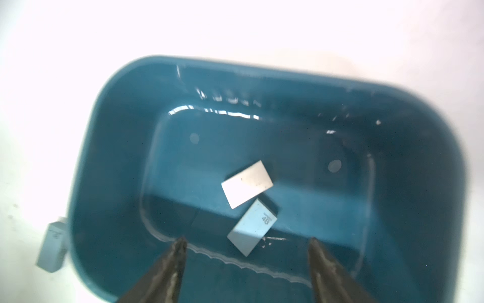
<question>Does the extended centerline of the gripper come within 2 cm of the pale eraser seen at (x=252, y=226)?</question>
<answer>No</answer>
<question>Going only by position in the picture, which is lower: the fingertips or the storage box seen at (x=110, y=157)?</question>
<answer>The fingertips</answer>
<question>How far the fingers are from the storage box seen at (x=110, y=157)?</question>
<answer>Around 13.1 cm</answer>
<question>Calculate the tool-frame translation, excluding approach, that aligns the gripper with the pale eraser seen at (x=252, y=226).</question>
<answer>Right by 0.7 cm / down by 3.9 cm</answer>
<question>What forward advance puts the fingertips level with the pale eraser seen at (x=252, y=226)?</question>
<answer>Around 4.7 cm</answer>
